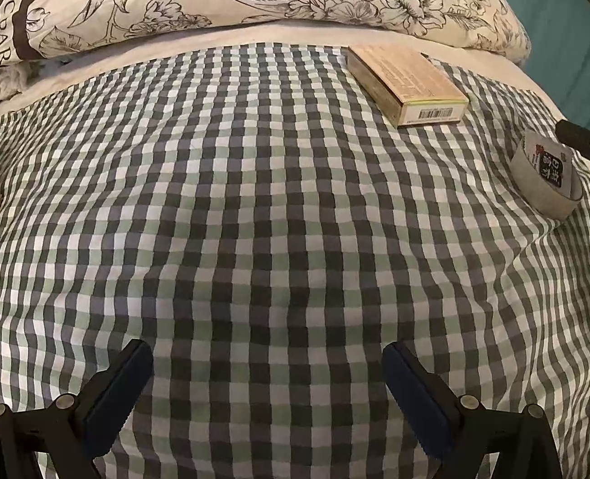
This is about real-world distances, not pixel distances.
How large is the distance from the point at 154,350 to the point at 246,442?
0.063 m

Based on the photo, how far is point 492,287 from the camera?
138 millimetres

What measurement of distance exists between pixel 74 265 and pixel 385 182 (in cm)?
20.4

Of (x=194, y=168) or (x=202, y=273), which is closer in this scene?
(x=202, y=273)

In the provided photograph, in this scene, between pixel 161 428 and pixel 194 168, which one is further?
pixel 194 168

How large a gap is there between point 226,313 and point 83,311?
0.280 ft

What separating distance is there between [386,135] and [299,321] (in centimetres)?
15.5

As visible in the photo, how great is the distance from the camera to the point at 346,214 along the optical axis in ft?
0.523

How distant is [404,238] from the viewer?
156 millimetres

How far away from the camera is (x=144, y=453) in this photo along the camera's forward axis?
0.090m

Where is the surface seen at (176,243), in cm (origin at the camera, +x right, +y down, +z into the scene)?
(-6.5, 0.2, 14.4)

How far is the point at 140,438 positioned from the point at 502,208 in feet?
0.894

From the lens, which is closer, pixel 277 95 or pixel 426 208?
pixel 426 208

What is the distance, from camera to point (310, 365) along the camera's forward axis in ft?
0.393

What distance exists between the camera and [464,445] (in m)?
0.046

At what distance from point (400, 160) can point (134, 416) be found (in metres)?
0.224

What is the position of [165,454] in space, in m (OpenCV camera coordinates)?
(-0.059, 0.101, 0.092)

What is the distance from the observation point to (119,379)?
0.069m

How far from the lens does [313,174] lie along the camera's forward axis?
0.565ft

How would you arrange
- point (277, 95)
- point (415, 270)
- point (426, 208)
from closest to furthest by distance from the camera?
1. point (415, 270)
2. point (426, 208)
3. point (277, 95)

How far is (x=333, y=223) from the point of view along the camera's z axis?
6.13 inches

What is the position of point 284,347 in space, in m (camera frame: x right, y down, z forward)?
(-0.005, 0.050, 0.123)

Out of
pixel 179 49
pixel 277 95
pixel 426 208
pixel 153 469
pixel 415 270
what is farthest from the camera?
pixel 179 49
